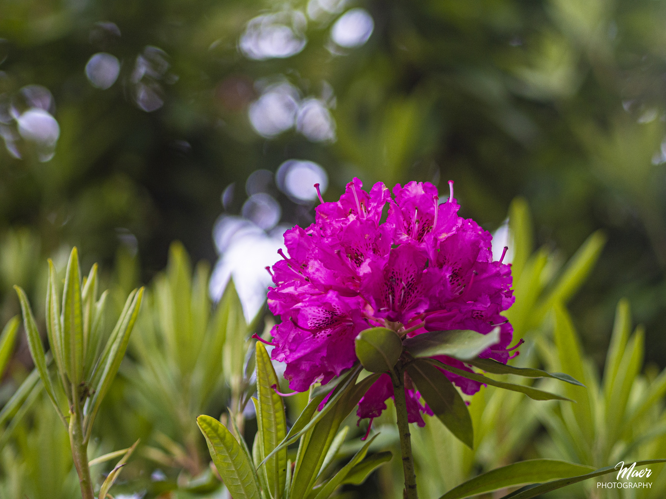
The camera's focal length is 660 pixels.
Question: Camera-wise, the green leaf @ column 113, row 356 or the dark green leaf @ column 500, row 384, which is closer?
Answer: the dark green leaf

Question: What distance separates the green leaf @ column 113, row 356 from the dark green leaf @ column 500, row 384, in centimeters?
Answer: around 23.9 cm

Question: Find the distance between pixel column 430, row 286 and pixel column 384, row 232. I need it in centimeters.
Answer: around 4.1 cm

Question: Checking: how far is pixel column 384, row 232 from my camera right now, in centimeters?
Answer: around 36.9 cm

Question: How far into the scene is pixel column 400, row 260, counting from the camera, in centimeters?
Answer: around 35.9 cm

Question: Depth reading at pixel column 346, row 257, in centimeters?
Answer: around 36.9 cm

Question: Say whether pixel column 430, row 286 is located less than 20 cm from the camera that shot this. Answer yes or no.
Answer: no

